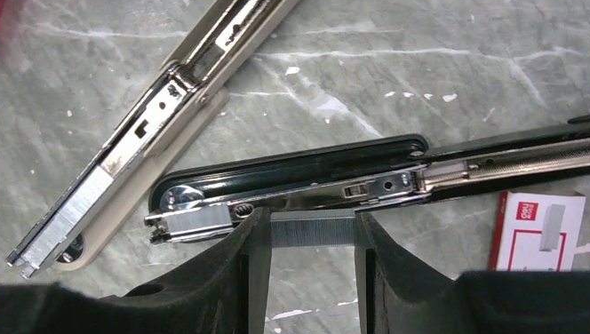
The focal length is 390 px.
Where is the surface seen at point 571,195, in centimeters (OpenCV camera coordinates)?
(14.0, 1.5, 18.1)

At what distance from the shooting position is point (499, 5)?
180 millimetres

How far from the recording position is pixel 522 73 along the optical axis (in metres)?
0.18

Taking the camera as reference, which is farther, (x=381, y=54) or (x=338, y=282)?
(x=338, y=282)

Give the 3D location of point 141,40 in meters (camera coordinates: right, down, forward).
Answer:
(-0.081, -0.068, 0.214)

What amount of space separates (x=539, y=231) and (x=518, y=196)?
0.02 meters

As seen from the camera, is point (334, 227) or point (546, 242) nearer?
point (334, 227)

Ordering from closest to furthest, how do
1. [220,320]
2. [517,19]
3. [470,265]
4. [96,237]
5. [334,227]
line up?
[220,320] < [334,227] < [517,19] < [470,265] < [96,237]

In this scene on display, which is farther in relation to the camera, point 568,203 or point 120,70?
point 120,70

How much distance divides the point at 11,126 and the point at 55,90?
37mm

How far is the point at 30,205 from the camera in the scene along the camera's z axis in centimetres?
24.7

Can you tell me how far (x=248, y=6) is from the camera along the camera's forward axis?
17.8cm

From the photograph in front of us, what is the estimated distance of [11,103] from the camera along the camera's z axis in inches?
9.26

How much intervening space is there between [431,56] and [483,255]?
11.3cm

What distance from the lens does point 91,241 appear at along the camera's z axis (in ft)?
0.79

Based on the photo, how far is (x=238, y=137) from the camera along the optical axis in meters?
0.22

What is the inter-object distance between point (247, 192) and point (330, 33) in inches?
3.60

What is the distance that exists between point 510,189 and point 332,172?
85 millimetres

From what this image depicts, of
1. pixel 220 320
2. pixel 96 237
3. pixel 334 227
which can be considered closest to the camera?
pixel 220 320

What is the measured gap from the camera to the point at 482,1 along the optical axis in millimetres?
181

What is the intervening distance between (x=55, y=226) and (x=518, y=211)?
0.24m

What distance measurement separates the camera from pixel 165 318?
54 mm

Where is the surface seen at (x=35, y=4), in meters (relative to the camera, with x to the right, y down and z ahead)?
(-0.138, -0.087, 0.220)
